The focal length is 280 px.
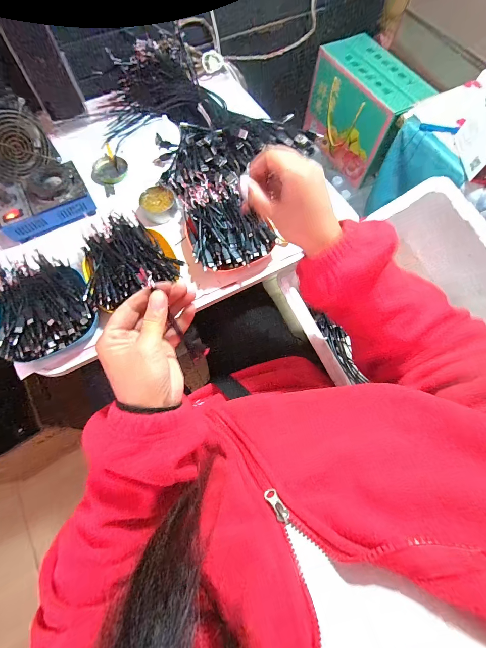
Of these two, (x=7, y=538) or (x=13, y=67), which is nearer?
(x=13, y=67)

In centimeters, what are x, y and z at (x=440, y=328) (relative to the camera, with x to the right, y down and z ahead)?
(21.7, 0.5, 31.2)

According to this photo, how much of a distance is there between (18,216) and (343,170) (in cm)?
89.2

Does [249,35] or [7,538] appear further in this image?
[7,538]

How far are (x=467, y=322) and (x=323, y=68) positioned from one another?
87.9 cm

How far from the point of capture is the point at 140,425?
0.240 meters

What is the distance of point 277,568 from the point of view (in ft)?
0.630

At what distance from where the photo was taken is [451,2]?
2.003 feet

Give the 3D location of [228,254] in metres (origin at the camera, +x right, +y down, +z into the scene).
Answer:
(-0.023, -0.106, 0.433)

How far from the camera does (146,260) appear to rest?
16.73 inches

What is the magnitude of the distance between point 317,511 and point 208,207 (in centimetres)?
42.6

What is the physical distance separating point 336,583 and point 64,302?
43.4 cm

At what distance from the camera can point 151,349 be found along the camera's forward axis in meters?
0.258

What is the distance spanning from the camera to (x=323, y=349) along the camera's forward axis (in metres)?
0.521

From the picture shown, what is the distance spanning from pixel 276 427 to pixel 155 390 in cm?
13.8

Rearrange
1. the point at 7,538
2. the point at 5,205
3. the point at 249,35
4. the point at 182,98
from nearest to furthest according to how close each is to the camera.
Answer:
the point at 5,205
the point at 182,98
the point at 249,35
the point at 7,538

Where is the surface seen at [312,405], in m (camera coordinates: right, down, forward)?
(0.078, 0.090, 0.314)

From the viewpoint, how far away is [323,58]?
78.6cm

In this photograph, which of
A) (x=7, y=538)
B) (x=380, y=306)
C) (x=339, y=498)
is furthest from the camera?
(x=7, y=538)

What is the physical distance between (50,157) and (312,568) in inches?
28.80

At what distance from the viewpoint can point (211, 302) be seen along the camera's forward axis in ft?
1.483

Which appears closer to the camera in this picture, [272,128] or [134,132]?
[272,128]

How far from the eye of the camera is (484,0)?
568mm
